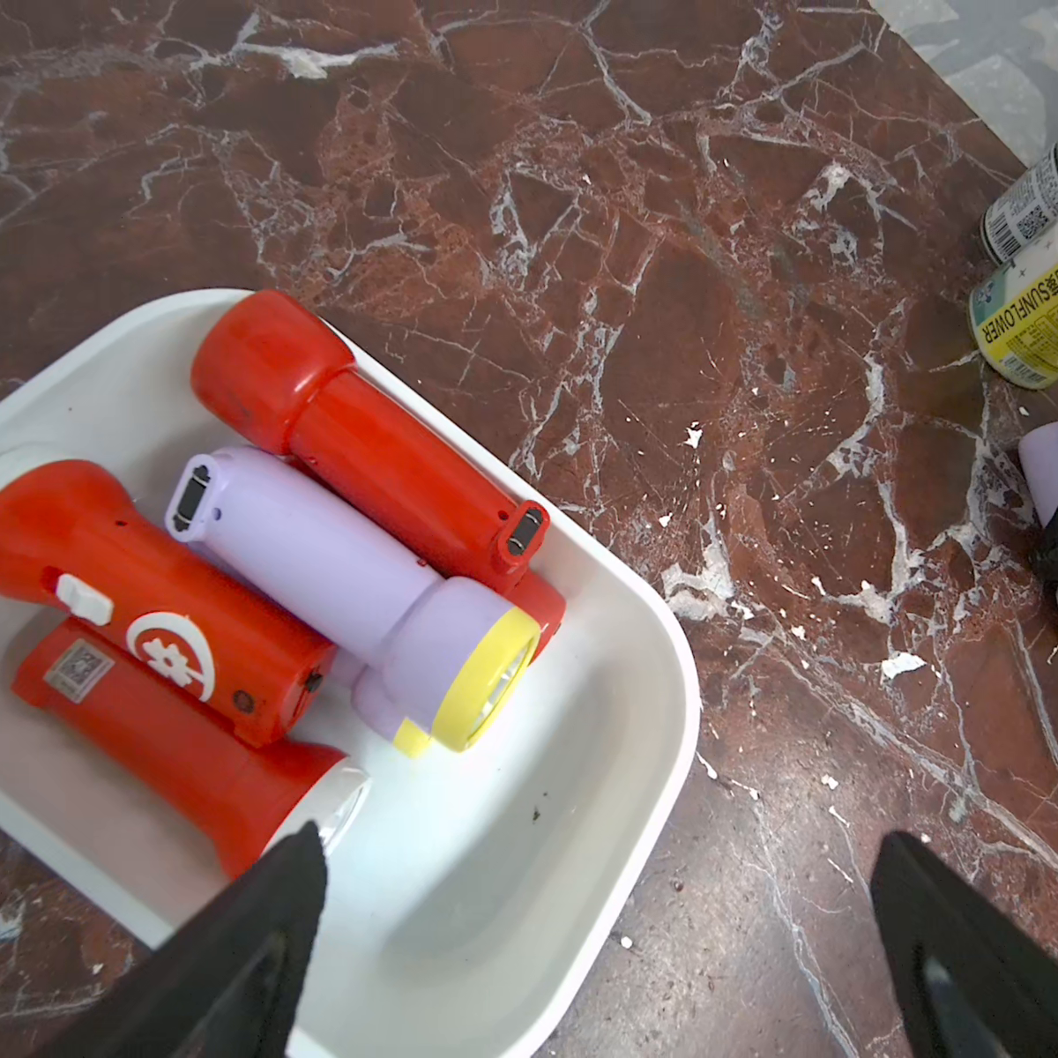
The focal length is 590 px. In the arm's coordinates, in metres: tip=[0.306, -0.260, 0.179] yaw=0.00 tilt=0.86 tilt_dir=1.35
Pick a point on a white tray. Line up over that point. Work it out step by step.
White tray: at (487, 871)
Spot straight below the gripper: (499, 803)
Offset right in the image ≈ -0.004 m
Offset up in the image ≈ -0.023 m
Image right, in the arm's axes = (cos(yaw), sin(yaw)) = (cos(0.00), sin(0.00)) = (1.000, 0.000)
Image up, in the arm's axes = (-sin(yaw), cos(yaw)) = (0.000, 1.000)
Move = offset right * image right + offset up * image up = -0.004 * (1.000, 0.000) + (-0.023) * (0.000, 1.000) = (-0.004, -0.023) m
Goal = tip + move = (0.306, -0.260) + (-0.004, -0.023) = (0.302, -0.283) m
Distance to move = sqrt((-0.004)^2 + (-0.023)^2) = 0.023 m
Lined up before the move (within 0.02 m)? 0.023 >= 0.02, so no
